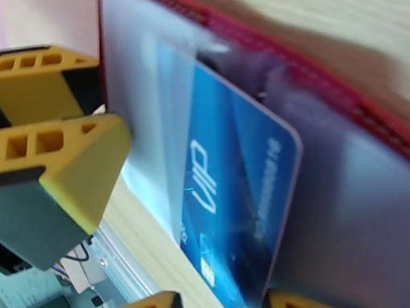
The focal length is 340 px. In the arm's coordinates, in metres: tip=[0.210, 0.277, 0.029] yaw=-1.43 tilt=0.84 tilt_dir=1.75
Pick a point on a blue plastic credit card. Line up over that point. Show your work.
Blue plastic credit card: pixel (238, 206)
Where the gripper would land: (238, 294)
Gap right in the picture ~ -0.002 m
Gap up in the picture ~ 0.035 m
Picture right, in the arm's axes = (cos(yaw), sin(yaw)) = (cos(-1.43), sin(-1.43)) = (0.140, -0.990)
Picture up, in the arm's axes = (-sin(yaw), cos(yaw)) = (0.990, 0.140)
Move = gap right * picture right + gap up * picture up = -0.002 * (0.140, -0.990) + 0.035 * (0.990, 0.140) = (0.034, 0.007) m
Target = tip + move = (0.210, 0.277) + (0.034, 0.007) = (0.244, 0.284) m
Length of the move = sqrt(0.034**2 + 0.007**2) = 0.035 m
Lined up before moving (within 0.02 m)? 0.035 >= 0.02, so no
